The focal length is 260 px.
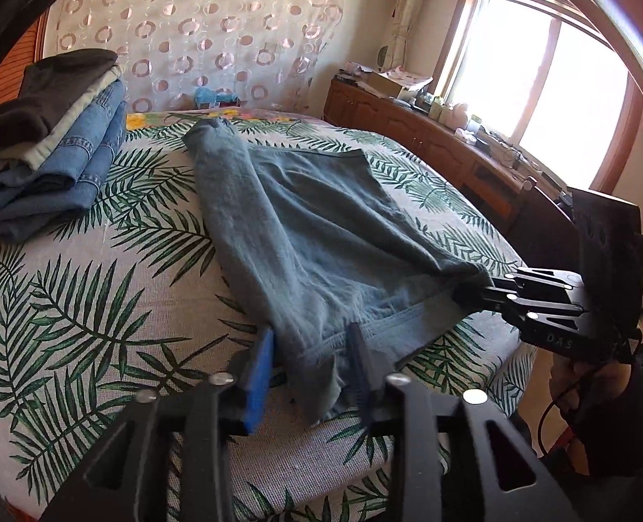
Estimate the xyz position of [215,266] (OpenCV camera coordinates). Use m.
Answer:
(-0.072, 0.004, 0.167)

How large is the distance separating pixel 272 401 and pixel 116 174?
0.905ft

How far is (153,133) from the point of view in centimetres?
29.3

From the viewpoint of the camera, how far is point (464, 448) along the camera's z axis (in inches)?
1.92

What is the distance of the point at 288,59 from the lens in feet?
5.143

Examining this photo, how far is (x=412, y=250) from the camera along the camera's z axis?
191 millimetres

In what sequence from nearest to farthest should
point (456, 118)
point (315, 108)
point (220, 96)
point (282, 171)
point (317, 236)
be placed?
1. point (317, 236)
2. point (282, 171)
3. point (456, 118)
4. point (220, 96)
5. point (315, 108)

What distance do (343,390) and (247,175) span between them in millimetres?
163

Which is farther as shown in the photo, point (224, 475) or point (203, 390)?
point (203, 390)

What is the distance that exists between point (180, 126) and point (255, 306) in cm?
35.0

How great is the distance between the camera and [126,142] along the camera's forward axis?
264 mm

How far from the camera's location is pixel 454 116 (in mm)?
1354

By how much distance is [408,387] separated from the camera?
0.069 meters

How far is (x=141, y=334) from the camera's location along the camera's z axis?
0.118 metres

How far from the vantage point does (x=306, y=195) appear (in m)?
0.214

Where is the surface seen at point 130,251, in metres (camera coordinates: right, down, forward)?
(-0.139, -0.008, 0.153)

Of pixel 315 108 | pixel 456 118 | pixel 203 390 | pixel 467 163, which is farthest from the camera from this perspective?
pixel 315 108

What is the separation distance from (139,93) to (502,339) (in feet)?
7.255

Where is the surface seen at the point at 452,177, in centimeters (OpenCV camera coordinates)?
(72.8, -46.8, 126.1)

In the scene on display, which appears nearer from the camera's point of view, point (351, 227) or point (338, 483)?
point (338, 483)

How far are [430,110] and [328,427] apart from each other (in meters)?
1.997

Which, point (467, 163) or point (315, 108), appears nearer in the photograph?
point (467, 163)

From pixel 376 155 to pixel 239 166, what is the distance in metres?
0.286
